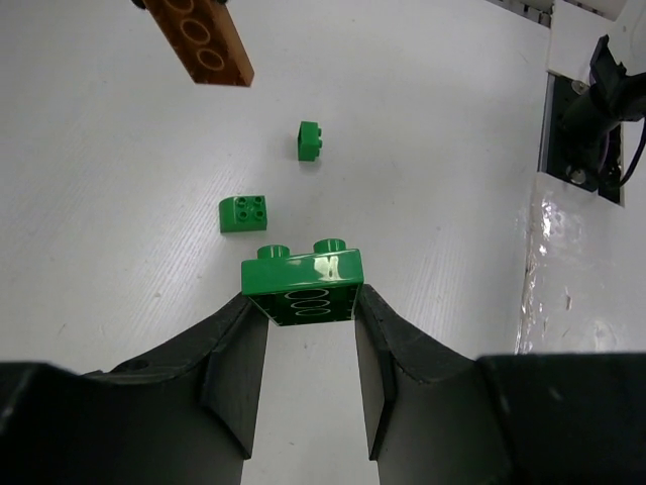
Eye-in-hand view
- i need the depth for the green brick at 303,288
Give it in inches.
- Close to 4.0 inches.
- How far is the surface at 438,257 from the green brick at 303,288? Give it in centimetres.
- Approximately 37.0 centimetres.
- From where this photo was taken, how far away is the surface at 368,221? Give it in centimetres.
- Depth: 44.7 centimetres.
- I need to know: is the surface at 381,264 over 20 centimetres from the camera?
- yes
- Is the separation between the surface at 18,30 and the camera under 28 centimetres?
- no
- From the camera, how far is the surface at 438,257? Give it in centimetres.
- Maybe 44.7 centimetres.
